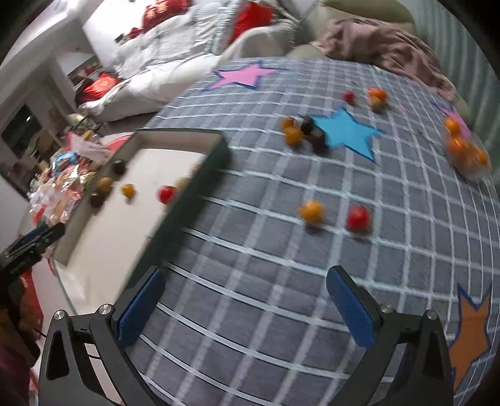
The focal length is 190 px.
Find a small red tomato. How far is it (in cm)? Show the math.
Position in the image: (165, 192)
Opposite edges: (159, 201), (171, 185)
Size in pixels = √((171 − 159)² + (201 − 185)²) = 20 px
True size ≈ 2.3 cm
Depth = focal length × true size / size in pixels = 190 × 2.3 / 20 = 21.8 cm
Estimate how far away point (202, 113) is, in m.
0.327
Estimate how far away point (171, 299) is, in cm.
16.5
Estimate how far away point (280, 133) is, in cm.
24.8
